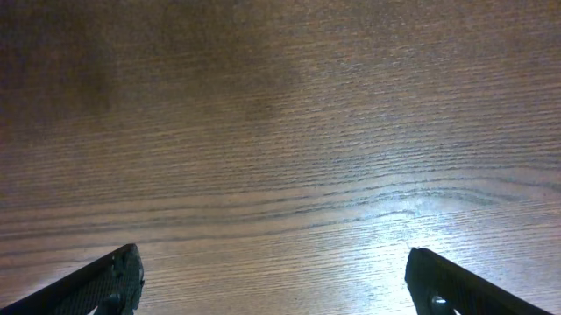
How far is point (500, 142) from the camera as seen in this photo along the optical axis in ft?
0.54

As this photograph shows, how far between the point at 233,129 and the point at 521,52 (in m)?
0.16

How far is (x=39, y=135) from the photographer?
158mm

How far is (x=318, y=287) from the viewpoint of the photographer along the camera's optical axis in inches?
7.18

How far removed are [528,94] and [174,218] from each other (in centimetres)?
21.6

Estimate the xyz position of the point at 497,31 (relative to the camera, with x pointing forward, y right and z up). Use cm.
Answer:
(15.2, 11.8, 6.7)

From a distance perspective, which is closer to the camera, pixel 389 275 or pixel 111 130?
pixel 111 130

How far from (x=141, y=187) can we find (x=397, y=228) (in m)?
0.16

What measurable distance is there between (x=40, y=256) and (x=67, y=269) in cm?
1.7

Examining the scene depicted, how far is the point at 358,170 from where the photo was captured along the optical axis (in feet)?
0.55

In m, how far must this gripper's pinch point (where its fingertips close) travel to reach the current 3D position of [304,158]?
0.08

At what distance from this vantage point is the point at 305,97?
157 millimetres

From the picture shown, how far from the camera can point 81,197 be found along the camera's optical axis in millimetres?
166

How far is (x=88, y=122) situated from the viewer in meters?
0.16

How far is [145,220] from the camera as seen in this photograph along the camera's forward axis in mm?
170

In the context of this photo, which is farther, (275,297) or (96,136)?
(275,297)

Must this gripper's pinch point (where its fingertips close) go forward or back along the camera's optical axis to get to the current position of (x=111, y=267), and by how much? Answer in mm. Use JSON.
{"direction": "back", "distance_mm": 18}

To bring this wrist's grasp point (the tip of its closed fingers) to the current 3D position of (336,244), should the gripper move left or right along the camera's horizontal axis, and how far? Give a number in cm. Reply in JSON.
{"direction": "right", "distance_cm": 3.6}

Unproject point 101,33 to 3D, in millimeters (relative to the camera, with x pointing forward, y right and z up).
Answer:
(147, -92, 64)

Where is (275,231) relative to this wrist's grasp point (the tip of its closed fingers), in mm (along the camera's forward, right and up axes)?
(78, -1, -11)

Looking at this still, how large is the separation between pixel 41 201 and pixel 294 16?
0.588 feet

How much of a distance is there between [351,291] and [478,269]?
3.27 inches

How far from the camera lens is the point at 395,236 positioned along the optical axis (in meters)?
0.18

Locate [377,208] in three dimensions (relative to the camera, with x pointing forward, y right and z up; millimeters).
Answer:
(172, 60, -32)
